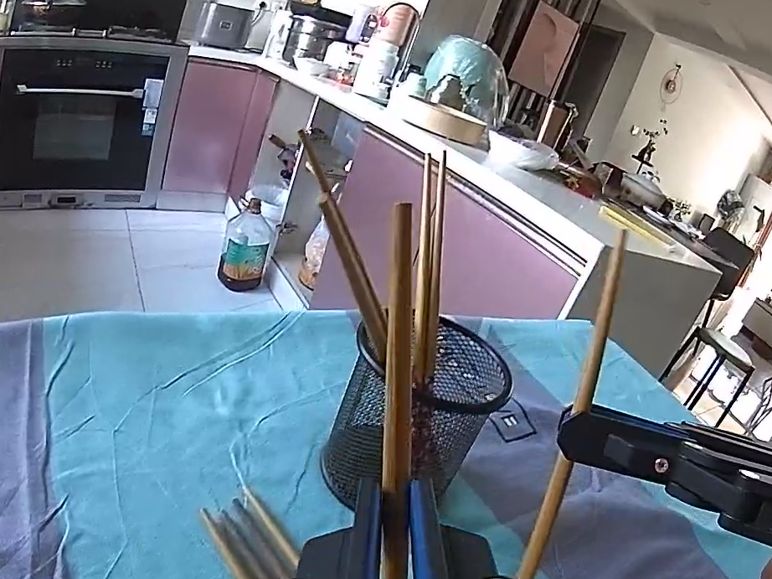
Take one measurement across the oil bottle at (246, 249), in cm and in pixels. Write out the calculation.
Physical size ≈ 34.7 cm
Edge pixels: (238, 291), (257, 197)
Size in pixels = √((257 - 238)² + (291 - 197)²) = 96 px
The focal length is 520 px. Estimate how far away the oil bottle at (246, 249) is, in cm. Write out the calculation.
Distance = focal length · physical size / size in pixels = 520 · 34.7 / 96 = 188.0 cm
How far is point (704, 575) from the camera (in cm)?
32.9
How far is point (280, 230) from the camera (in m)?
1.862
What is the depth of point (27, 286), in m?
1.433
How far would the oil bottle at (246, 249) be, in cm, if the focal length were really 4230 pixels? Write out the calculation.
Distance = focal length · physical size / size in pixels = 4230 · 34.7 / 96 = 1529.0 cm
